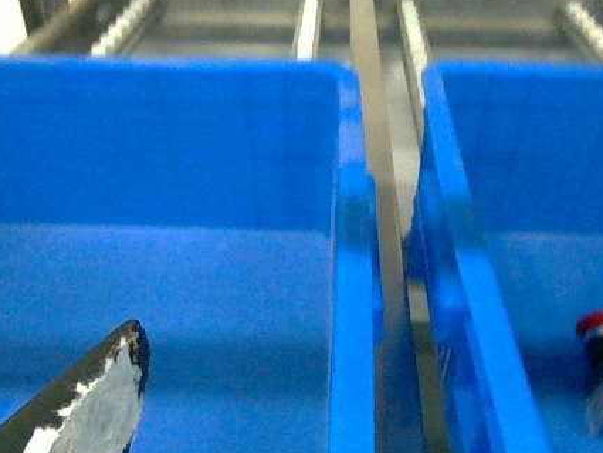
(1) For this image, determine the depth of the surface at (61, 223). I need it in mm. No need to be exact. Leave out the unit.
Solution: 496
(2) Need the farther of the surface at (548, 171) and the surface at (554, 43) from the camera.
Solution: surface at (554, 43)
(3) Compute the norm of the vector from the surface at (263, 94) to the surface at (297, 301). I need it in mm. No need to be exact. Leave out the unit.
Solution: 152
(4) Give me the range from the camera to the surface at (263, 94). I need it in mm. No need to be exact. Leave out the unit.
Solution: 398
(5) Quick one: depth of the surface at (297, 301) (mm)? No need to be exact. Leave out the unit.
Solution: 428
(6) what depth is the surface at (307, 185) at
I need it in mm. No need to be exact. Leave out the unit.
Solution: 445
